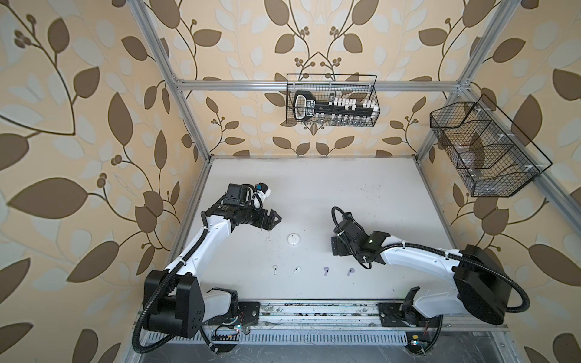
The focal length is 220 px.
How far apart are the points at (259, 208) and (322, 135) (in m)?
0.592
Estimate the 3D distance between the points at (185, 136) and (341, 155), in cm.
80.1
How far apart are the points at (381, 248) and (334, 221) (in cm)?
14.9
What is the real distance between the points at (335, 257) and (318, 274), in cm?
11.0
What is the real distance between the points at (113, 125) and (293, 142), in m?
0.749
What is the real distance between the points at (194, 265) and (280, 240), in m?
0.496
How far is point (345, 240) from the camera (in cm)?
67.5
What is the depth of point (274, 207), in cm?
104.9
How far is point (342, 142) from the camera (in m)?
1.191
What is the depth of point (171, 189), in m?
0.954
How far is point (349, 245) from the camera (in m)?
0.667
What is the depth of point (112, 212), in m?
0.656
